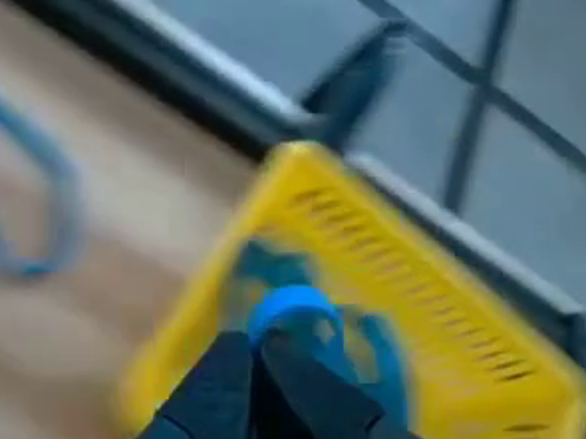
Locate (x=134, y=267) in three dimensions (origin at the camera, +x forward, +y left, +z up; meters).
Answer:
(0.244, 0.062, -0.019)

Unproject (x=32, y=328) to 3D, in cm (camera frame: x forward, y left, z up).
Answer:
(21.5, 9.2, -3.8)

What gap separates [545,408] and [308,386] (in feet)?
0.72

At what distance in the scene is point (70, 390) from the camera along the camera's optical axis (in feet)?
0.70

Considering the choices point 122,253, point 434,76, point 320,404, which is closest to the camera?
point 320,404

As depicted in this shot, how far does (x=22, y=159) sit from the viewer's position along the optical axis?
0.770 feet

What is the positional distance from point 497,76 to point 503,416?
6.169 feet

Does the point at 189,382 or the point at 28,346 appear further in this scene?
the point at 28,346

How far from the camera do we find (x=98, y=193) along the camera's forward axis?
9.70 inches

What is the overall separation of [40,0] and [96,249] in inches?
4.10

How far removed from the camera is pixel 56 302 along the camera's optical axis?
222mm

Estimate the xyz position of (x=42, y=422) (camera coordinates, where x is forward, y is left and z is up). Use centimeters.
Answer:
(20.5, 8.5, -6.9)

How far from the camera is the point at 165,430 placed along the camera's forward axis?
0.07 meters

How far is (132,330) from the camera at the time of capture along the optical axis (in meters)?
0.23

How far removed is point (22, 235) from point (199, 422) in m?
0.18

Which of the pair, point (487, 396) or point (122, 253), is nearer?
point (122, 253)

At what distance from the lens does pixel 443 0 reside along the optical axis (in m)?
2.02

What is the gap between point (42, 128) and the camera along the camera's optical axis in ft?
0.80

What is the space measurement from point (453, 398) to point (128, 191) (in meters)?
0.16

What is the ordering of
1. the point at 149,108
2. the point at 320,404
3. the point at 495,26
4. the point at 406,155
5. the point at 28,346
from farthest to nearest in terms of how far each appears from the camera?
1. the point at 495,26
2. the point at 406,155
3. the point at 149,108
4. the point at 28,346
5. the point at 320,404

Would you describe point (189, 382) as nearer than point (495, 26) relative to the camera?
Yes

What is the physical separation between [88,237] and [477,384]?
173mm

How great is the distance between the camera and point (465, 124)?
1.86m
